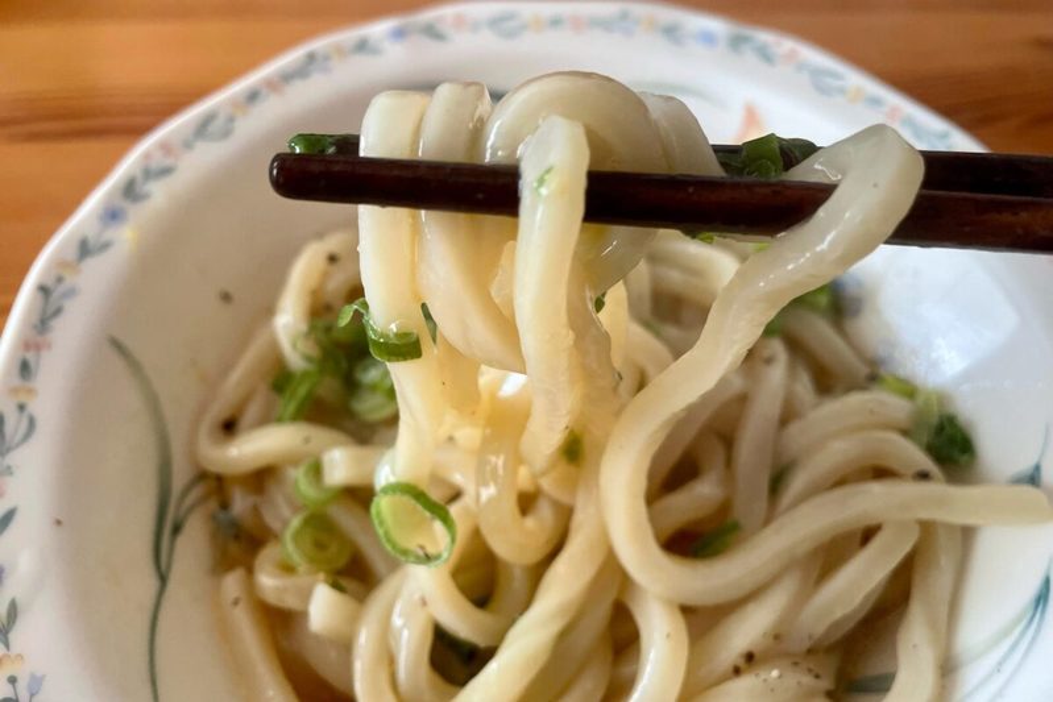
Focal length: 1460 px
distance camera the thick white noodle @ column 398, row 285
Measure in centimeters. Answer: It's roughly 17.8 cm from the lens.
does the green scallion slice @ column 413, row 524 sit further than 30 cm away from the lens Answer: no
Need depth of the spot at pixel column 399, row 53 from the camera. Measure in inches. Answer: Its depth is about 10.9 in.
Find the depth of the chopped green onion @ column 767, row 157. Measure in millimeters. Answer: It's about 180 mm away.
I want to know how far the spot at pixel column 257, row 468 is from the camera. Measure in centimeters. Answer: About 24.1 cm.
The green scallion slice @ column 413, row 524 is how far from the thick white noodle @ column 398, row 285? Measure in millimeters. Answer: Approximately 44 mm.
